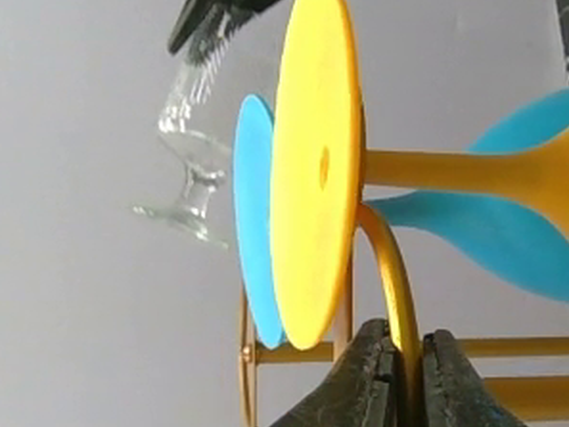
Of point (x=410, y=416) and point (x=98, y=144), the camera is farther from point (x=98, y=144).
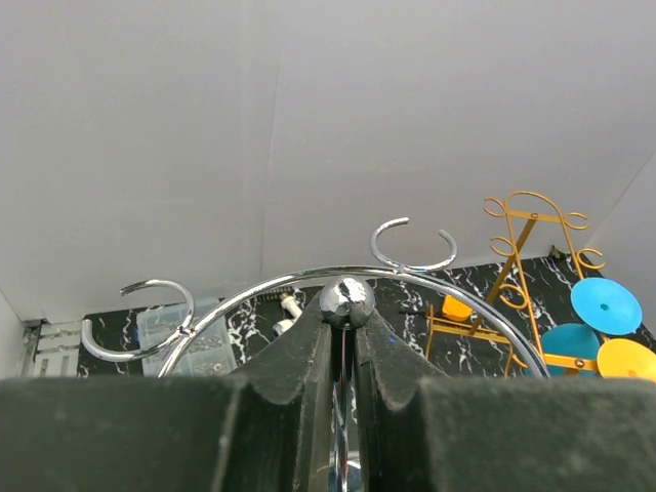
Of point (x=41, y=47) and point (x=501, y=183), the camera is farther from point (x=501, y=183).
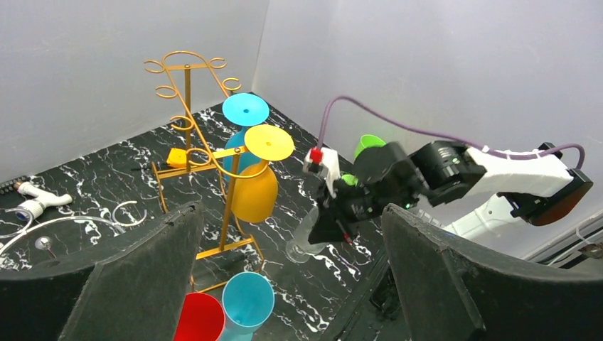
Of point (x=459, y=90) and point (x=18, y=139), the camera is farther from point (x=459, y=90).
